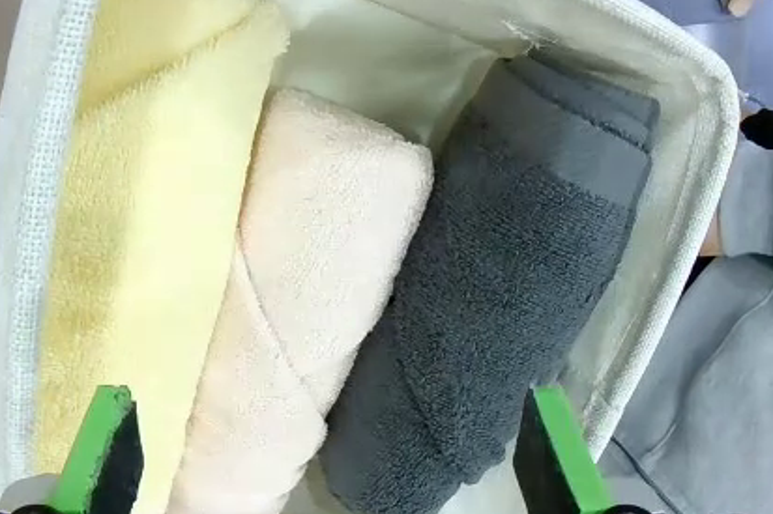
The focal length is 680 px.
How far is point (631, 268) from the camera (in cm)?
24.9
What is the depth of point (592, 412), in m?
0.262
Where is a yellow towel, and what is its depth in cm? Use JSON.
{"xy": [184, 51], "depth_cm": 18.6}
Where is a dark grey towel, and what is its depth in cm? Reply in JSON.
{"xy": [513, 253], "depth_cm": 23.3}
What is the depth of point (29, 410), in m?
0.143
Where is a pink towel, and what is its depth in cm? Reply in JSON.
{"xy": [337, 187], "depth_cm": 22.9}
